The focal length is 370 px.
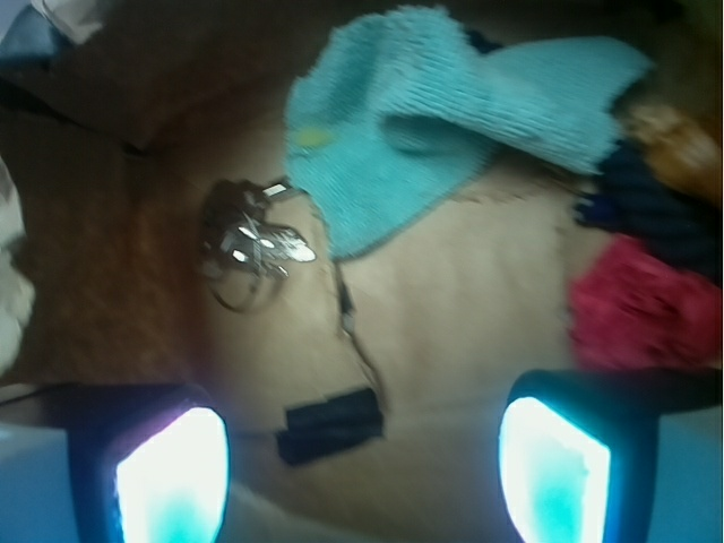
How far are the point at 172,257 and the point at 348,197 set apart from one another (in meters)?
0.098

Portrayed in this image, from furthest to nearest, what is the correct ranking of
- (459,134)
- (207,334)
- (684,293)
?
(207,334), (459,134), (684,293)

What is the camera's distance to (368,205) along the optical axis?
170mm

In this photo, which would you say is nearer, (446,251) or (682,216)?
(682,216)

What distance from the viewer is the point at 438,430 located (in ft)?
0.550

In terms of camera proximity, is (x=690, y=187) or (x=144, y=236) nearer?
(x=690, y=187)

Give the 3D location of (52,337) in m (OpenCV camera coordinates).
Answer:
(-0.116, 0.024, 0.141)

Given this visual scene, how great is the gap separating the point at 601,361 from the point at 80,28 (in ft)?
0.638

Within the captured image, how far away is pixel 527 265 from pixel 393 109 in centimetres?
8.8

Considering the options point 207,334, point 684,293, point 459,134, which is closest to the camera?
point 684,293

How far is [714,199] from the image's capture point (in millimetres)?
119

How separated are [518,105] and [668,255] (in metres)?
0.073

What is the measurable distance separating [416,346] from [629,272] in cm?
8.8

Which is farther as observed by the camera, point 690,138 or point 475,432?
point 475,432

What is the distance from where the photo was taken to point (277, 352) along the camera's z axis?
0.184 meters

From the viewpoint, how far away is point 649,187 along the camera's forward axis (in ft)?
0.419

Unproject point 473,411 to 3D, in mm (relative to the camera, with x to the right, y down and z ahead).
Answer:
(58, 60, 164)

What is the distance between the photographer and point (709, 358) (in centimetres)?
10.9

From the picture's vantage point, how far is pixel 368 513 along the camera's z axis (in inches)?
6.88

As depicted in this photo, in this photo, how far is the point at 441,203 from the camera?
0.170 meters

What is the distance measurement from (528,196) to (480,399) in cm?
9.2

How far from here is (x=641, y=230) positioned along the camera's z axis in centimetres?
12.8

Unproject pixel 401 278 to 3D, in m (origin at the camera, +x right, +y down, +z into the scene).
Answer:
(0.026, 0.001, 0.172)
